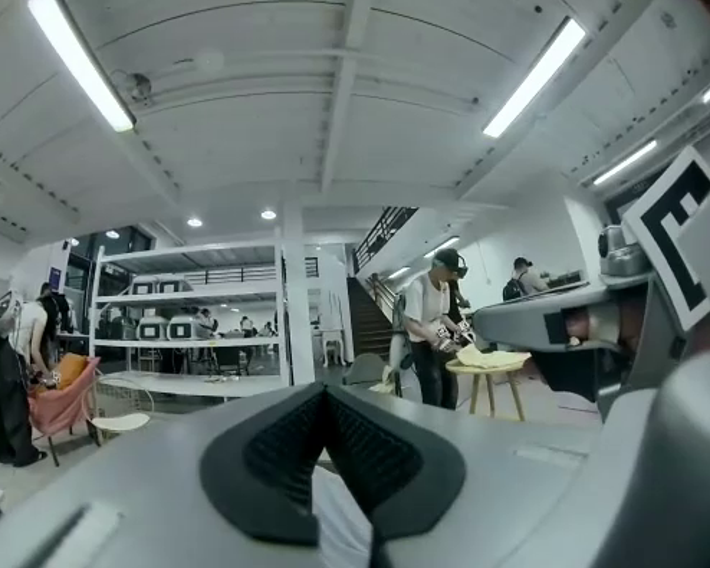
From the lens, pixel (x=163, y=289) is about 5.2 ft away.
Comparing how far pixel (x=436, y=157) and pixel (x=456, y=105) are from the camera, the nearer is pixel (x=456, y=105).
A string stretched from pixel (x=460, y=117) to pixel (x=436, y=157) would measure 2.0 ft.
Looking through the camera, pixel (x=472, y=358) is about 4.7 ft away.
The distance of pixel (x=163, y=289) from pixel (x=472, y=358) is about 8.7 ft.
